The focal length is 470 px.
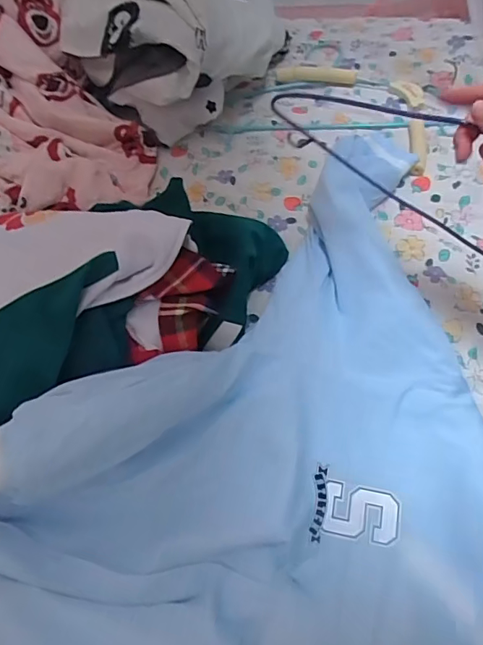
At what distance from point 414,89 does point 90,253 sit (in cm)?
59.1

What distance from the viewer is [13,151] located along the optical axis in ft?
2.406

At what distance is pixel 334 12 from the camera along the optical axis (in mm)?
857

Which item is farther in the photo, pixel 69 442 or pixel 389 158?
pixel 389 158

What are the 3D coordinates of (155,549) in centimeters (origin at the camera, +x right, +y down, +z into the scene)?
(-8.0, 21.0, 45.9)

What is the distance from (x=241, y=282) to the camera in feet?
1.707

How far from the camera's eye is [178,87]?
0.625 m

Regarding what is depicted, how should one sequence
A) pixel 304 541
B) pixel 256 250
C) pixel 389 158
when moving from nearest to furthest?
1. pixel 304 541
2. pixel 256 250
3. pixel 389 158

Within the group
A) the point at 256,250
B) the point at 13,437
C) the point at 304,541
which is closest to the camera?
the point at 13,437

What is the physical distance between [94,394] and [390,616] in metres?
0.313

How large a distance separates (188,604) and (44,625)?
0.122 meters

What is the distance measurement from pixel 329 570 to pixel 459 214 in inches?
18.82

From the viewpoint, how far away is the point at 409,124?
700mm

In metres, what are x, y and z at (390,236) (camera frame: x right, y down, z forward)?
(0.199, -0.115, 0.621)

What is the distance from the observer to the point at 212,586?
441 millimetres

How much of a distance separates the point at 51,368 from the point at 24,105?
1.689 feet

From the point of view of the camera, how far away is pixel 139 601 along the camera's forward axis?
0.438 meters

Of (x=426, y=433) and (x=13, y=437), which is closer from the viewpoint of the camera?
(x=13, y=437)

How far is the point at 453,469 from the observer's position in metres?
0.473

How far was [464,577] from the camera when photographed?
41.8 centimetres

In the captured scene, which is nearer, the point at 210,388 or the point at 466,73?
the point at 210,388

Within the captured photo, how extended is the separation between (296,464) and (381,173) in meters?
0.403

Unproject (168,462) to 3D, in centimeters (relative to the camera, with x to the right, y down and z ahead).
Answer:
(-7.2, 13.9, 48.4)
